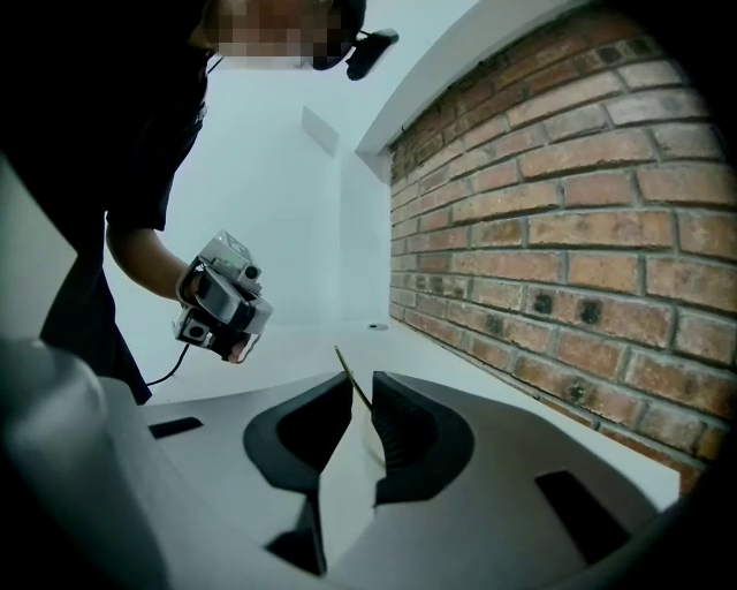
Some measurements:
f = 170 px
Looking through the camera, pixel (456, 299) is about 0.381m away.
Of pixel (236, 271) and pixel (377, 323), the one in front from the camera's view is pixel (236, 271).
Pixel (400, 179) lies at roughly 0.573m from the camera.
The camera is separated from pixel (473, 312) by 0.336m.
